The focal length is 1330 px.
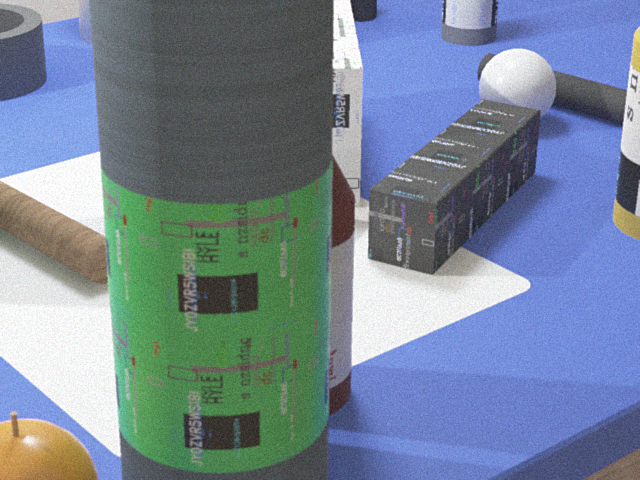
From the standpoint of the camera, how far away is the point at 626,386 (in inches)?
25.66

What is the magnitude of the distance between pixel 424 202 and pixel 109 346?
190 millimetres

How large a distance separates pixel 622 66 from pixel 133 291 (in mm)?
689

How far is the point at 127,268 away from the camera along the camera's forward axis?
1.621 ft

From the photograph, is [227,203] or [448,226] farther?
[448,226]

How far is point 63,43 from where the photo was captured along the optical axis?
1.13 meters

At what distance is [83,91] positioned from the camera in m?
1.02

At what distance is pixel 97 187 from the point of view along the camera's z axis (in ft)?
2.82

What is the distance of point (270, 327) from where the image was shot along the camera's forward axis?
496 mm

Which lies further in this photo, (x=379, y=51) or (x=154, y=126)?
(x=379, y=51)

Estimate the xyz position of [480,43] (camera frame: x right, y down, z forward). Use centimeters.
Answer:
(13.6, -16.7, 113.1)

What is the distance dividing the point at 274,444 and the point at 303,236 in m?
0.09

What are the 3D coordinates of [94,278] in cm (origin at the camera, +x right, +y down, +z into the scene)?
(-12.4, 2.1, 73.2)

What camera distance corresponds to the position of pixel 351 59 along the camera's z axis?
0.81 metres

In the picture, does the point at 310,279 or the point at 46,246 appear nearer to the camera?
the point at 310,279

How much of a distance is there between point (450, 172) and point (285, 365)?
0.960 feet

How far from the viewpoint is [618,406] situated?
2.086 ft

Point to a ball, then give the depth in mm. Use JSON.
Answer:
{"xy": [519, 80], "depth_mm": 930}
